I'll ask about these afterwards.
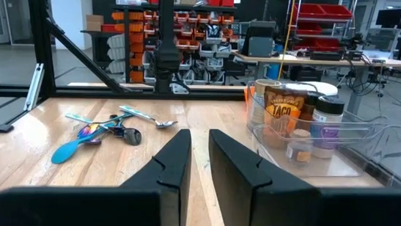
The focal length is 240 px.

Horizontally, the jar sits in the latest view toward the right.
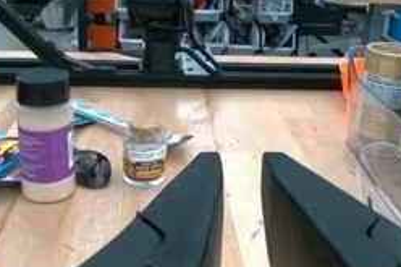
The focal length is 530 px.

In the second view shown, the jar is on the left.
